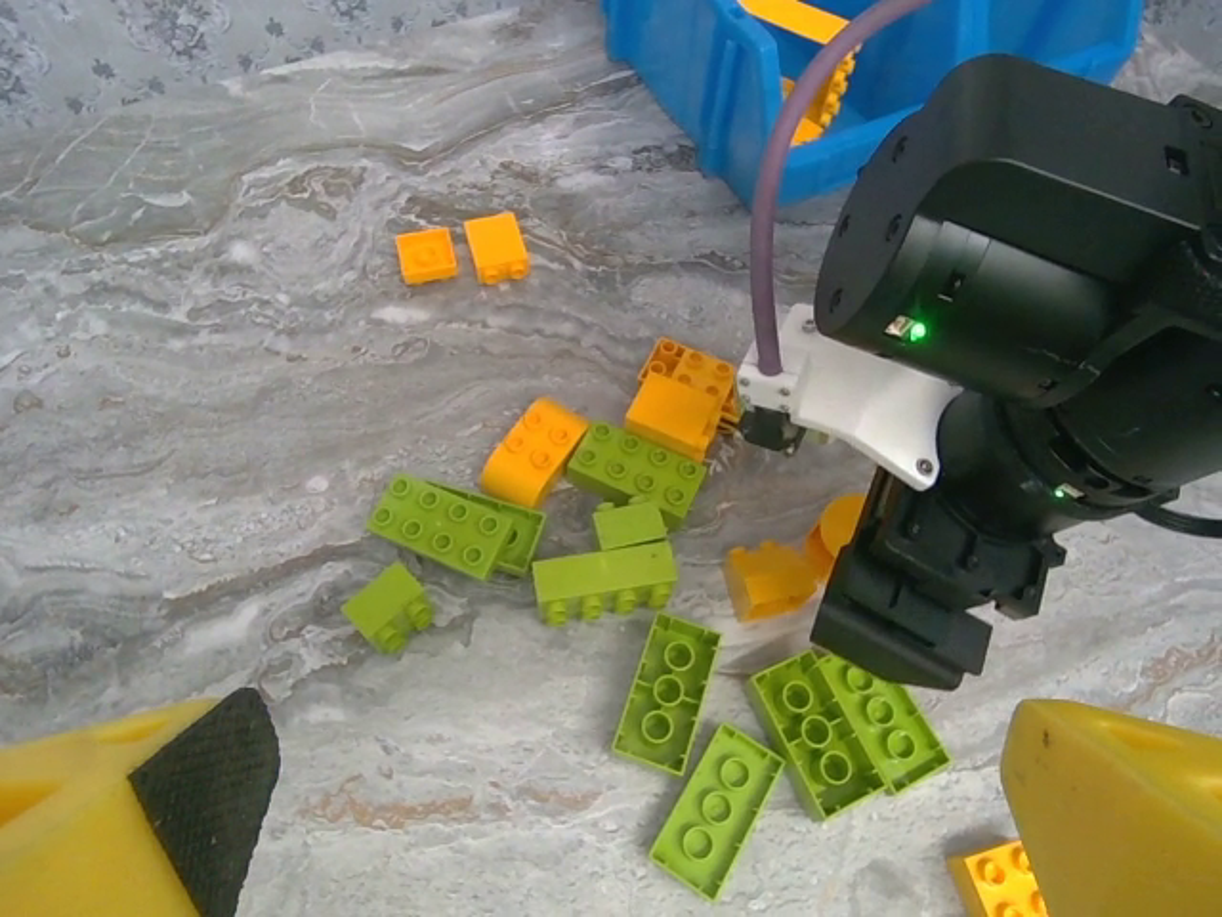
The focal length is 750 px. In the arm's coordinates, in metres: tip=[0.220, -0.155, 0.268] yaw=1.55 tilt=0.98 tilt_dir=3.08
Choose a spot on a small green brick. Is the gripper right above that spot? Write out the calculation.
Small green brick: pixel (707, 831)
Where the gripper would land: (594, 850)
Offset right in the picture ≈ 0.046 m
Offset up in the picture ≈ 0.007 m
Picture right, in the arm's axes = (cos(yaw), sin(yaw)) = (cos(1.55), sin(1.55)) = (0.021, 1.000)
Picture up, in the arm's axes = (-sin(yaw), cos(yaw)) = (-1.000, 0.021)
Move = offset right × picture right + offset up × picture up = 0.046 × (0.021, 1.000) + 0.007 × (-1.000, 0.021) = (-0.006, 0.046) m
New position = tip + move = (0.220, -0.155) + (-0.006, 0.046) = (0.214, -0.109) m
Distance to move = √((-0.006)² + 0.046²) = 0.046 m
Lined up (within 0.02 m)? 0.046 ≥ 0.02, so no
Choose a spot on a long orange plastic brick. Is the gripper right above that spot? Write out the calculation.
Long orange plastic brick: pixel (524, 469)
Where the gripper would land: (594, 850)
Offset right in the picture ≈ -0.040 m
Offset up in the picture ≈ 0.168 m
Picture right, in the arm's axes = (cos(yaw), sin(yaw)) = (cos(1.55), sin(1.55)) = (0.021, 1.000)
Picture up, in the arm's axes = (-sin(yaw), cos(yaw)) = (-1.000, 0.021)
Move = offset right × picture right + offset up × picture up = -0.040 × (0.021, 1.000) + 0.168 × (-1.000, 0.021) = (-0.169, -0.036) m
New position = tip + move = (0.220, -0.155) + (-0.169, -0.036) = (0.051, -0.191) m
Distance to move = √((-0.169)² + (-0.036)²) = 0.173 m
Lined up (within 0.02 m)? 0.173 ≥ 0.02, so no
